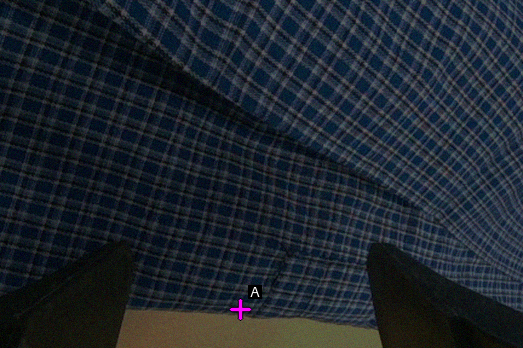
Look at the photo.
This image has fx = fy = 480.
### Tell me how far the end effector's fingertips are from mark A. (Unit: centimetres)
2.9 centimeters.

